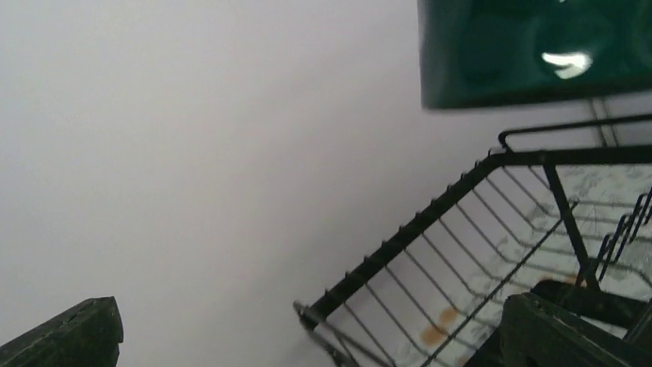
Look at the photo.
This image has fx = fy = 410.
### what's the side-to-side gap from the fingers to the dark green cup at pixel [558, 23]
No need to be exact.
right by 7 centimetres

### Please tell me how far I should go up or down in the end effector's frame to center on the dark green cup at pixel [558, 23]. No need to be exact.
up by 6 centimetres

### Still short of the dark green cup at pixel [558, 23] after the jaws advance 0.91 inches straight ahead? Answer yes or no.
yes

